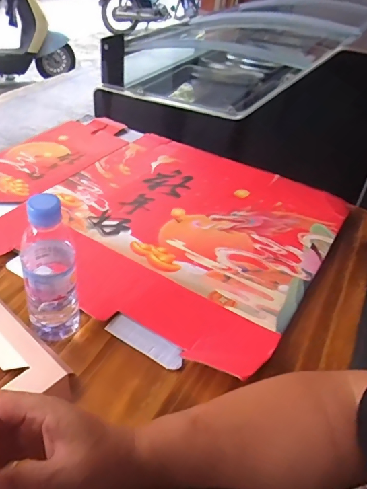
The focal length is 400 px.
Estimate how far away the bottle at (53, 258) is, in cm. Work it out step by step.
Opposite edges: (42, 192), (55, 341)
Physical size ≈ 15.9 cm
Apparent size = sqrt((55 - 42)^2 + (341 - 192)^2) = 150 px
Depth = focal length * physical size / apparent size = 400 * 15.9 / 150 = 42.4 cm
